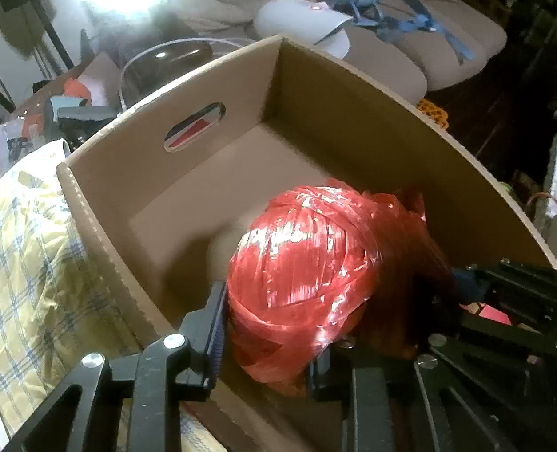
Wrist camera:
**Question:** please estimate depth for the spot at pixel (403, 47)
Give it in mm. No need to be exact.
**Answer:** 599 millimeters.

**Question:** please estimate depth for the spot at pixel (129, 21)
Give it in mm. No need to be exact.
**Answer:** 295 millimeters.

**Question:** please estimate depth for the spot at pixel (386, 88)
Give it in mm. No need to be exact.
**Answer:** 193 millimeters.

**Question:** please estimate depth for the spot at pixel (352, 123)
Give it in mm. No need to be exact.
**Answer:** 238 millimeters.

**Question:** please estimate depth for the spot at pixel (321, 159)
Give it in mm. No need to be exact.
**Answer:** 291 millimeters.

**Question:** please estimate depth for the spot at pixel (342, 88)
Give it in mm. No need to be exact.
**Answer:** 218 millimeters.

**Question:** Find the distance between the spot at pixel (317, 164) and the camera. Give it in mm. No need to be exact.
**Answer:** The depth is 288 millimeters.

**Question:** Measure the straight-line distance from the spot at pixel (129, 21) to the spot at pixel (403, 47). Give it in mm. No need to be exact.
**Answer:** My estimate is 691 millimeters.

